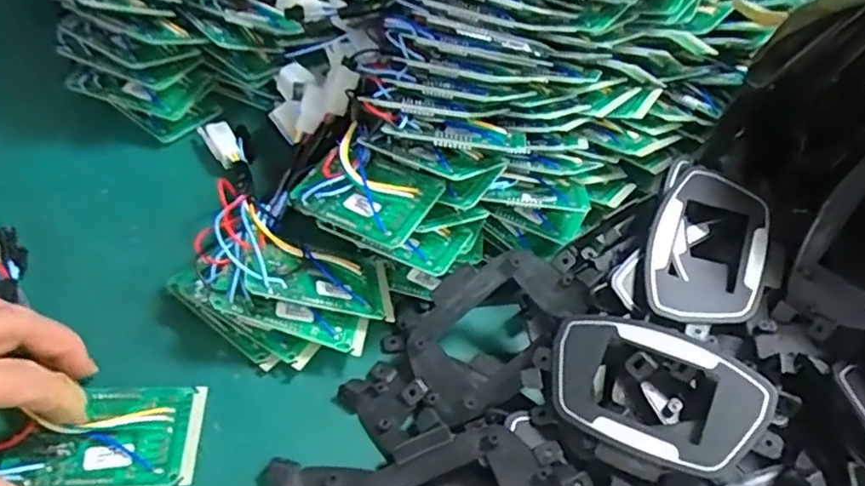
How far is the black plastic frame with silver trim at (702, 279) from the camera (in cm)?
35.3
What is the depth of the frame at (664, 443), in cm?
31.3
